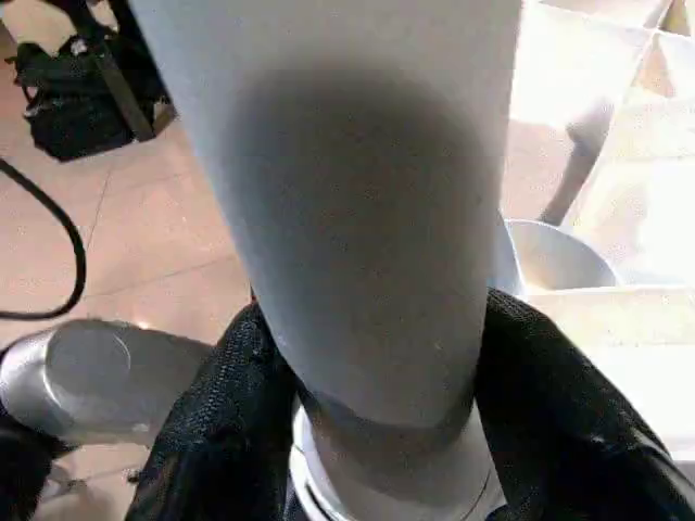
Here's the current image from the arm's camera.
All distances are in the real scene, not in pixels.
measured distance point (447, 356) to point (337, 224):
0.03m
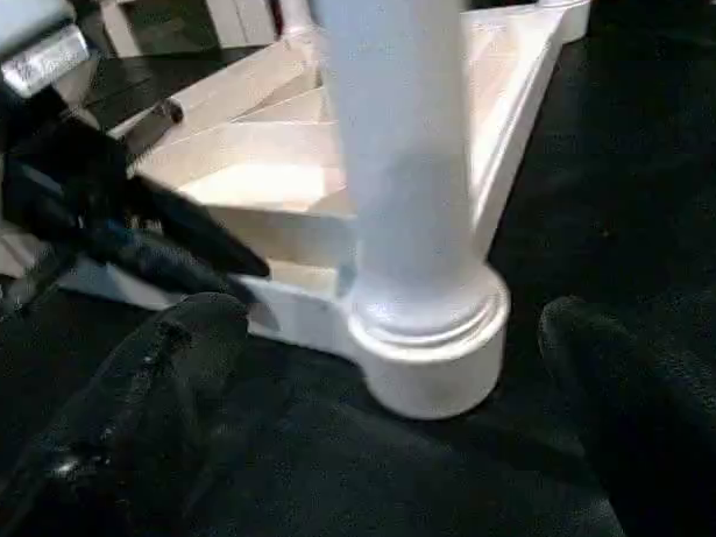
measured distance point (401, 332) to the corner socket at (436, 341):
0.01m
